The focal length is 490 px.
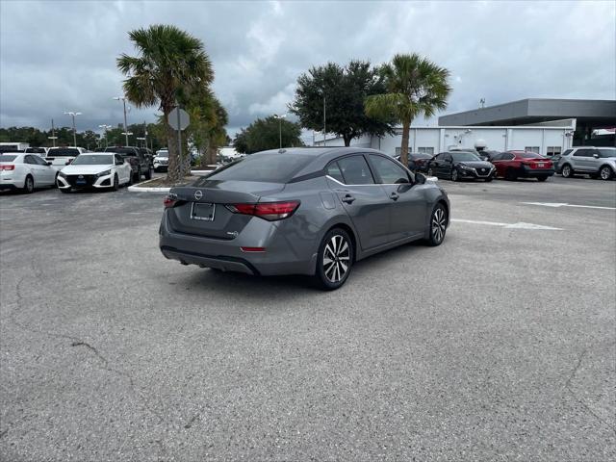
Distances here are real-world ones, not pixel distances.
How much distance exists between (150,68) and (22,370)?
18.2m

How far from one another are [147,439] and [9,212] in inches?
490

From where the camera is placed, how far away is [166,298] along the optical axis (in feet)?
16.6

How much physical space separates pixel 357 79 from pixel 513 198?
29.9 metres

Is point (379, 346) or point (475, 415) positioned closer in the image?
point (475, 415)

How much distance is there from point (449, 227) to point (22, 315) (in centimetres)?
732

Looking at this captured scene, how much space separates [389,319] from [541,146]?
5045 cm

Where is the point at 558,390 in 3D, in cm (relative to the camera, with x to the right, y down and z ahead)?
(160, 102, 314)

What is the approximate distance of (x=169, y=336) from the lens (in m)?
4.03

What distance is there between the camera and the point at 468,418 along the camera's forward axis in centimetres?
283

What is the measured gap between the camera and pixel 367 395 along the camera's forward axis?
3.08 metres

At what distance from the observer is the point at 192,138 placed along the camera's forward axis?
30625 mm

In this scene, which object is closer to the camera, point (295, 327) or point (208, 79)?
point (295, 327)

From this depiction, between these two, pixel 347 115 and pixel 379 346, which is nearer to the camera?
pixel 379 346

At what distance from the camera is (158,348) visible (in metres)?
3.79

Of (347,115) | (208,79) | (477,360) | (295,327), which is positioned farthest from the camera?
(347,115)

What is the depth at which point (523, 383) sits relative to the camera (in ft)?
10.6

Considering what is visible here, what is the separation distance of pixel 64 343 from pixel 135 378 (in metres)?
0.97

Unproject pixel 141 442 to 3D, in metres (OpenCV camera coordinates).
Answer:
(-0.88, 1.11, 2.60)

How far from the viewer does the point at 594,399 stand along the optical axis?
3.03m

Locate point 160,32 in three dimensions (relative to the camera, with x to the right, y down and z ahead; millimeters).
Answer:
(-5738, -7719, 19156)

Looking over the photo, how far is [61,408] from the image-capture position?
294cm

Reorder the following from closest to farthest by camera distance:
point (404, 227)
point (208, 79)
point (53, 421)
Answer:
point (53, 421) < point (404, 227) < point (208, 79)
